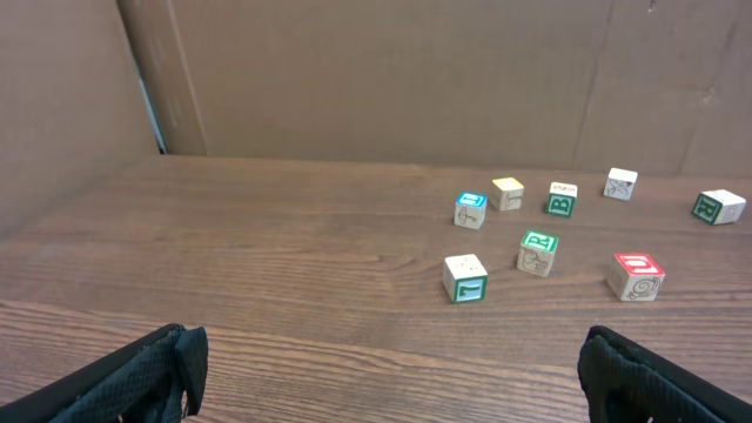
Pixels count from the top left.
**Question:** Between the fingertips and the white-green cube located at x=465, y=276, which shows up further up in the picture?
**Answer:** The white-green cube located at x=465, y=276 is further up in the picture.

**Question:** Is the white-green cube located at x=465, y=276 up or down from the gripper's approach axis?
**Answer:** Go down.

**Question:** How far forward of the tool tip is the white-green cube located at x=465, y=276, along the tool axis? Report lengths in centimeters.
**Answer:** Something like 20.3 cm.

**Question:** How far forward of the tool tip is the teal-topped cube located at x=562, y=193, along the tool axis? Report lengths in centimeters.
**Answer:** Something like 35.2 cm.

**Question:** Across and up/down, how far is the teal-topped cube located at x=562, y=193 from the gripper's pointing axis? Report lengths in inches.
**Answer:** It's 8.8 in to the right and 4.3 in down in the gripper's frame.

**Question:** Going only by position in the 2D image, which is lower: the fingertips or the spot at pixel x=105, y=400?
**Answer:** The spot at pixel x=105, y=400 is lower in the 2D image.

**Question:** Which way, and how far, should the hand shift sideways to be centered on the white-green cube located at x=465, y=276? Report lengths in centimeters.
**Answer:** That's 7.8 cm to the right.

